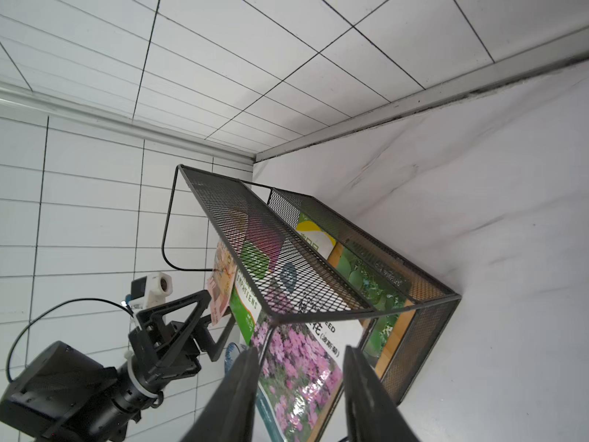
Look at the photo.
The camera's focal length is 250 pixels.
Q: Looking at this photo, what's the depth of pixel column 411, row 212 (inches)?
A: 12.7 inches.
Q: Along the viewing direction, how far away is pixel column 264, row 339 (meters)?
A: 0.264 meters.
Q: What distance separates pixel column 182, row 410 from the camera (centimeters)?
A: 68.6 centimeters.
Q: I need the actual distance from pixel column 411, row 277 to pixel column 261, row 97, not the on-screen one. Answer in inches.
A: 13.5 inches.
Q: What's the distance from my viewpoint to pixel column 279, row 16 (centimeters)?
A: 25.2 centimeters.
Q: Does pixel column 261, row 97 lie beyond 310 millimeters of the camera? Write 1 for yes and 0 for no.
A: 1
